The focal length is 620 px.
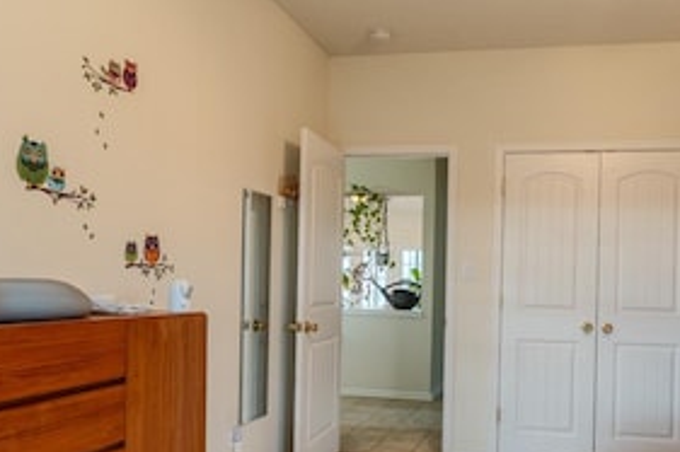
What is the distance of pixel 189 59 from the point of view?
2.75 m

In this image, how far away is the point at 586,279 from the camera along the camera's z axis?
11.7 feet

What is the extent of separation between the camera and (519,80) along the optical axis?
12.5 feet

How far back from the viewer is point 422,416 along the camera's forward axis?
5.09m

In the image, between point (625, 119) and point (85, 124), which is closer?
point (85, 124)

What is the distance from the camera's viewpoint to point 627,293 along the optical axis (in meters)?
3.48

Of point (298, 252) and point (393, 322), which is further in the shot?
point (393, 322)

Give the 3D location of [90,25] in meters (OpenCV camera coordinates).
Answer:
(-0.76, -0.63, 2.24)

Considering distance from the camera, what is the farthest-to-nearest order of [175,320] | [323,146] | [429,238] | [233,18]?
[429,238], [323,146], [233,18], [175,320]

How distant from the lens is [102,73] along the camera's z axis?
229 centimetres

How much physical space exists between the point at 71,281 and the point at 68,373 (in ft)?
2.14

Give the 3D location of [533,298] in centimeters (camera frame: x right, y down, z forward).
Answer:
(122, 45, 368)

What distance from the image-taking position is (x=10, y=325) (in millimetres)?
1416

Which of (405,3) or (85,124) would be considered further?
(405,3)

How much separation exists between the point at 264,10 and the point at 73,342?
7.50 ft

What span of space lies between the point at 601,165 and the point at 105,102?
2.69m

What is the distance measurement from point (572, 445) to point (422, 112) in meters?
2.28

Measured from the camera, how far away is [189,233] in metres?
2.73

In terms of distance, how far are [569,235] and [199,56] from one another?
2259mm

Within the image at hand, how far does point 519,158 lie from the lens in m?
3.78

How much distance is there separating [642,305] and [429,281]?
8.92 ft

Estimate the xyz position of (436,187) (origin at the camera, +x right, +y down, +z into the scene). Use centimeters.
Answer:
(95, -34, 579)

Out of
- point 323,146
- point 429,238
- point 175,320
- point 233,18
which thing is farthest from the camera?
point 429,238
